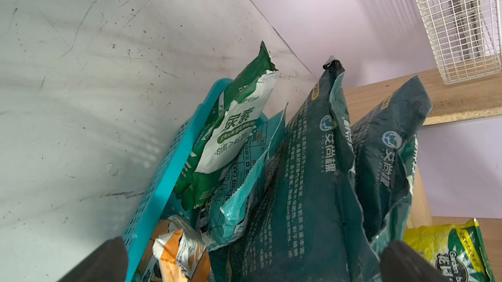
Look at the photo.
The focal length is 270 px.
> how far do the fingers have to go forward to get to the green fertilizer bag seen at <242, 102>
I need it in meters.
About 0.156 meters.
> left or right for the green fertilizer bag seen at <242, 102>
I'm going with left.
